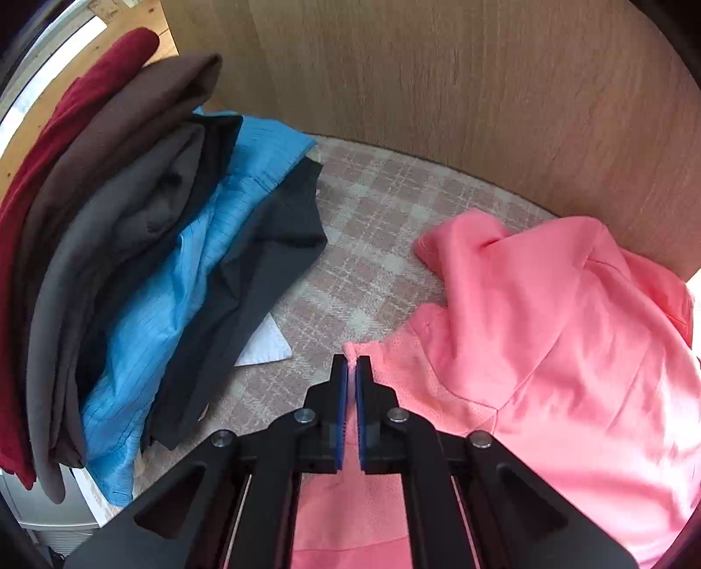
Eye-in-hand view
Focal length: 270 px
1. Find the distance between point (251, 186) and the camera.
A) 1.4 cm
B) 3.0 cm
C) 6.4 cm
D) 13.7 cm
D) 13.7 cm
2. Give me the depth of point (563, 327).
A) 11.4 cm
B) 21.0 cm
A) 11.4 cm
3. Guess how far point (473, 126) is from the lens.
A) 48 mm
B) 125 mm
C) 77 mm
B) 125 mm
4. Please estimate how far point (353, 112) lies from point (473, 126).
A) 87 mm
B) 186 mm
A) 87 mm
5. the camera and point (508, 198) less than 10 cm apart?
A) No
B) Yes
A) No
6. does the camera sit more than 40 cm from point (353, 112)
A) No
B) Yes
A) No
